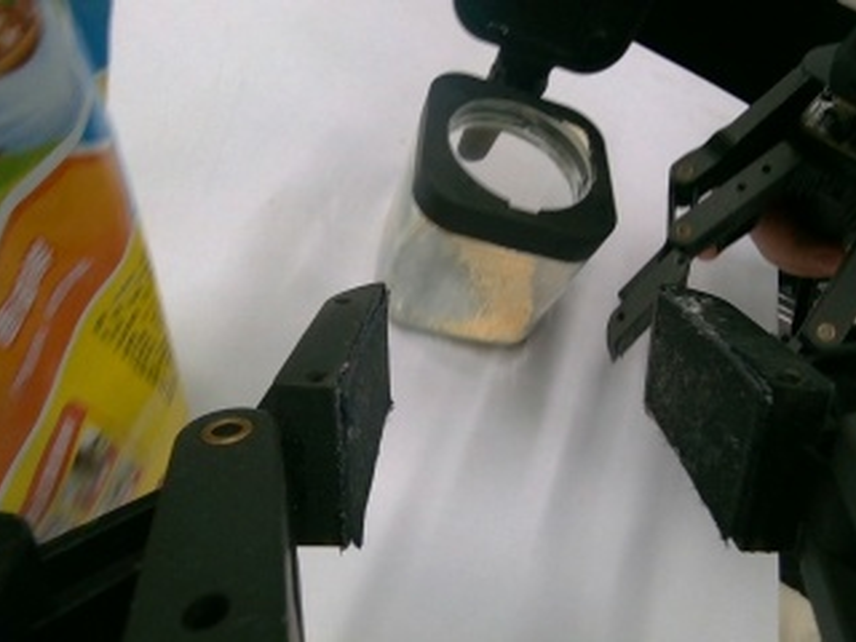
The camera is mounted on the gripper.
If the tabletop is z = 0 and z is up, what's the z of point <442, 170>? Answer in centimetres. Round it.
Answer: Its height is 8 centimeters.
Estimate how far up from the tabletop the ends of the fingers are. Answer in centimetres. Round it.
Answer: The drop is 13 centimeters.
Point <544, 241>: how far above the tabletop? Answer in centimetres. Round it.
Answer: It's 8 centimeters up.
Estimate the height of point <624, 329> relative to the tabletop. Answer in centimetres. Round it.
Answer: Its height is 7 centimeters.
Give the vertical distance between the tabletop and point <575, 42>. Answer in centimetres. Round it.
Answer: It's 10 centimeters up.
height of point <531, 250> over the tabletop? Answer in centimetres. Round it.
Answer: Its height is 7 centimeters.
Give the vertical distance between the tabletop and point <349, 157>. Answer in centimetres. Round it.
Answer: It's 0 centimeters up.
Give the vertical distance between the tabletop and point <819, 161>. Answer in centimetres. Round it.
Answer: It's 13 centimeters up.
